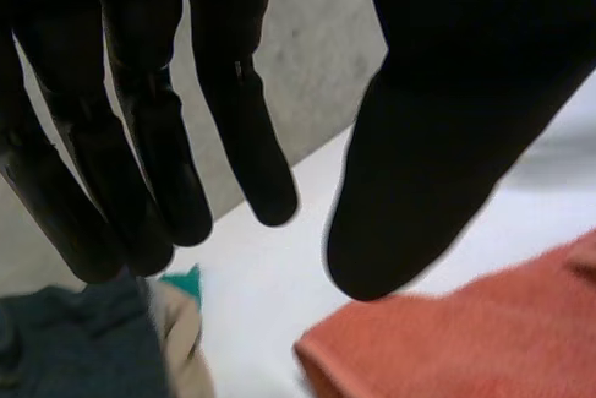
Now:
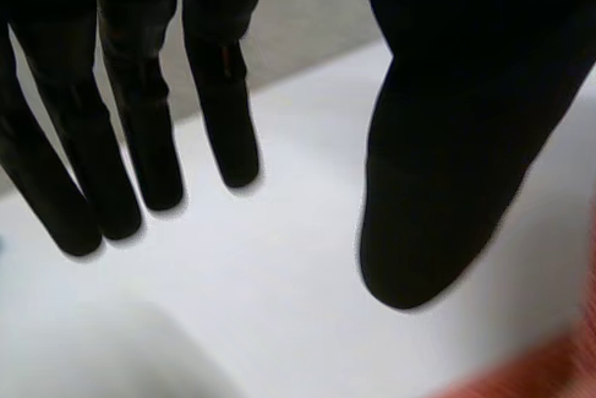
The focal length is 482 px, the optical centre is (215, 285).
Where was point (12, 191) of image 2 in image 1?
hidden
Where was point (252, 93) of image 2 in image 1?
hidden
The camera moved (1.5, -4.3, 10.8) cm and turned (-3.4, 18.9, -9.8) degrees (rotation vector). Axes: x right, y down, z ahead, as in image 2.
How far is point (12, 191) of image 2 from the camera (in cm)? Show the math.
In image 1: hidden, so can't triangulate
Depth ≈ 60.4 cm
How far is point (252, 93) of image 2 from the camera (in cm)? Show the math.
In image 1: hidden, so can't triangulate
Depth ≈ 69.2 cm
